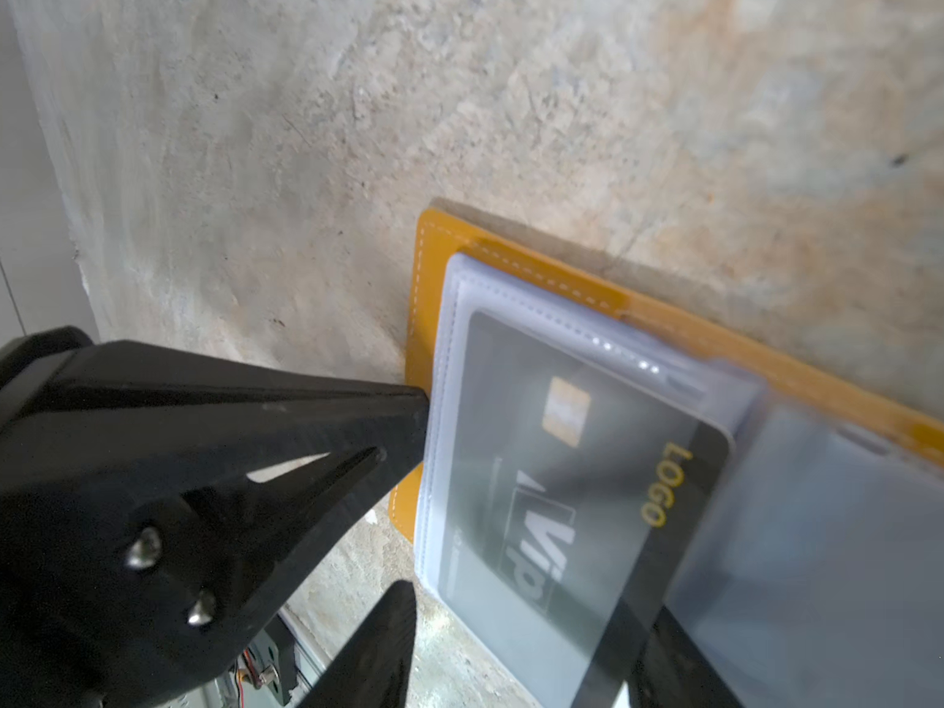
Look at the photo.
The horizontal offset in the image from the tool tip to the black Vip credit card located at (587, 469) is 1.4 cm right.
